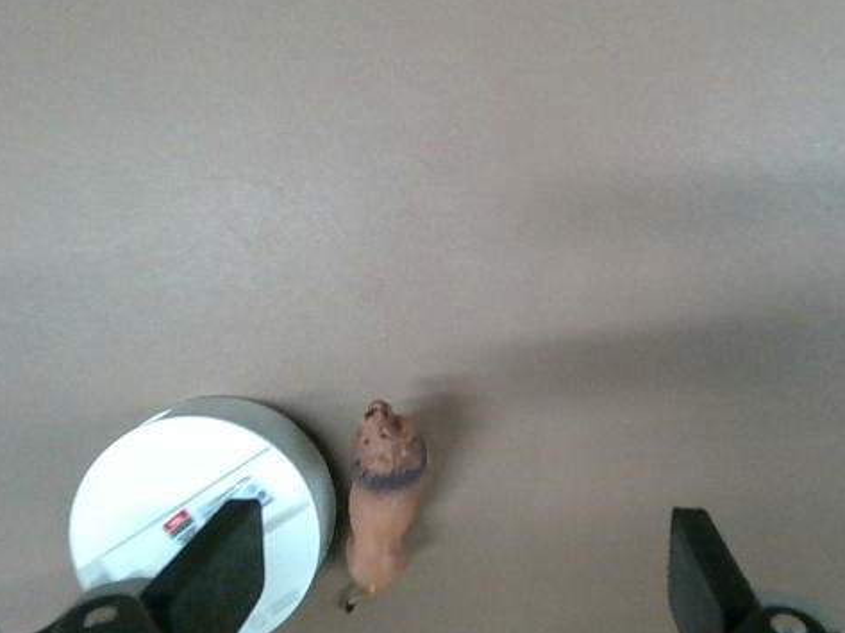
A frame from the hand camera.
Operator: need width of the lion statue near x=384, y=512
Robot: 3.0 cm
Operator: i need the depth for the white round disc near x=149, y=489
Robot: 32.0 cm
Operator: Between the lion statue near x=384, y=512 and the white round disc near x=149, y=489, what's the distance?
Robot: 11.6 cm
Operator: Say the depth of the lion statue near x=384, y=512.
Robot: 30.0 cm
